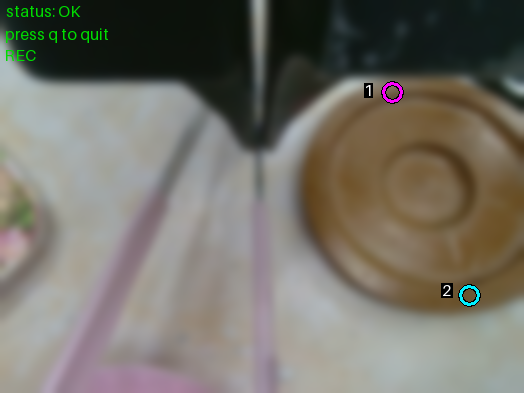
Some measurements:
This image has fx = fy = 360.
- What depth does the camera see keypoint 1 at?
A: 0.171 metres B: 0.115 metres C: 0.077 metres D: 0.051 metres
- A
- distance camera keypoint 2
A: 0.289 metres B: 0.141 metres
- B
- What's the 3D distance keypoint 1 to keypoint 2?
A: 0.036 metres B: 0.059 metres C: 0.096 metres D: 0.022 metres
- C
